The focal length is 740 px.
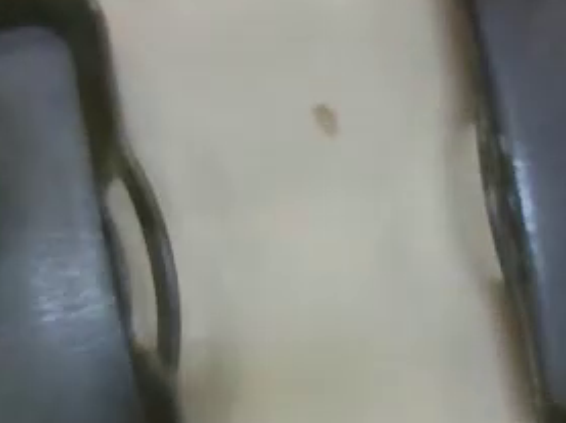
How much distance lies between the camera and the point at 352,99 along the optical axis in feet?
1.252

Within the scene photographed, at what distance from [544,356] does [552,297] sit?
0.033 metres

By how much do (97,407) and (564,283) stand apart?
10.10 inches

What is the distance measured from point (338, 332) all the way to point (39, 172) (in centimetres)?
17.1

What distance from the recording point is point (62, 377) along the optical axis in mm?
341

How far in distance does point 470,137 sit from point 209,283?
0.533 feet

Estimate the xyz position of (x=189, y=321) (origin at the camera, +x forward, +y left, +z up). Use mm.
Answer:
(362, 47, -54)

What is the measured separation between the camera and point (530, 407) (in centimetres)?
40.4

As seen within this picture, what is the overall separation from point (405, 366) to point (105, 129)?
7.89 inches

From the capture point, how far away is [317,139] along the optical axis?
0.378 meters

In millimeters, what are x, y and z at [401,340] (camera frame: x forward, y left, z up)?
(391, -64, -69)

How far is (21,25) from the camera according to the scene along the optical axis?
0.333m

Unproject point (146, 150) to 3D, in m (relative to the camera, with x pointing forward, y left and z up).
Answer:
(0.357, 0.067, 0.030)

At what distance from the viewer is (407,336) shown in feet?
1.285

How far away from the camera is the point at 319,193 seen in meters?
0.378

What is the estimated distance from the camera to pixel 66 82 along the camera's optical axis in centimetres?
34.3

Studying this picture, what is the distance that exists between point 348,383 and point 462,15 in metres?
0.209

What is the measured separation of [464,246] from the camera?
15.63 inches
